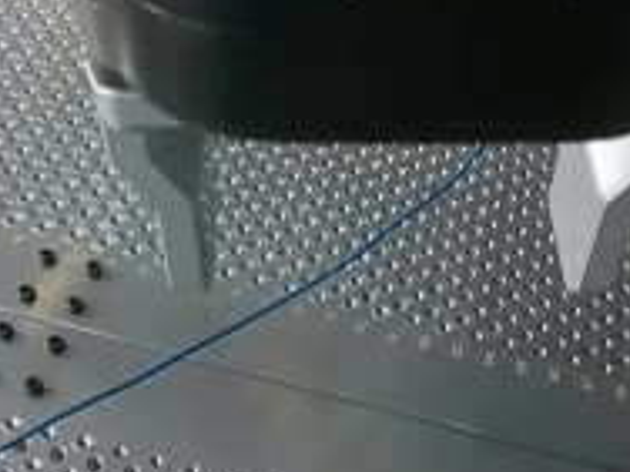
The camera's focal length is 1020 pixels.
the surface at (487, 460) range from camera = 56.7 cm
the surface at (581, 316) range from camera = 64.8 cm
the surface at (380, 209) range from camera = 69.2 cm
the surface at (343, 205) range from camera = 68.9 cm
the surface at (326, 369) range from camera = 59.4 cm
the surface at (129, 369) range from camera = 57.6 cm
